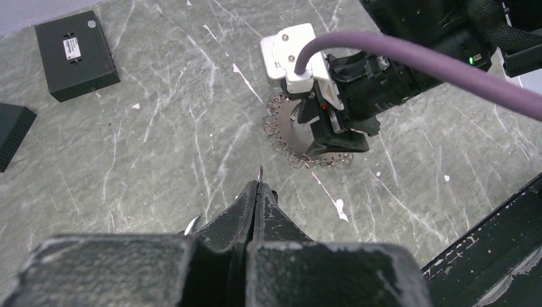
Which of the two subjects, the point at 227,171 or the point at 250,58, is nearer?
the point at 227,171

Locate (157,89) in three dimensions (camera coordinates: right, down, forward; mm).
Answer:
(-190, -110, 463)

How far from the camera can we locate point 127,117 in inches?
17.29

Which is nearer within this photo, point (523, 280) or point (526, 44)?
point (526, 44)

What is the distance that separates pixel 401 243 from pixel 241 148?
0.265m

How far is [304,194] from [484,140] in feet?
1.035

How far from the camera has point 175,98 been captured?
45.8 centimetres

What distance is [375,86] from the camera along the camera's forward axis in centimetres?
24.5

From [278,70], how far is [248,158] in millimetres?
223

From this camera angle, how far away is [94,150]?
1.359 ft

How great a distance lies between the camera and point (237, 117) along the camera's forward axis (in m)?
0.447

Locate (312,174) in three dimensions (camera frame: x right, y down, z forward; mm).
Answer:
(63, 29, 412)

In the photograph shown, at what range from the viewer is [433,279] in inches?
14.09

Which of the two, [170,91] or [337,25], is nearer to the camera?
[170,91]

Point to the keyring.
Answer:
(295, 127)

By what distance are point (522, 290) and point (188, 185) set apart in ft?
1.519

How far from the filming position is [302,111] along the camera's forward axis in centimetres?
35.1

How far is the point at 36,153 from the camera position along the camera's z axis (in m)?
0.409
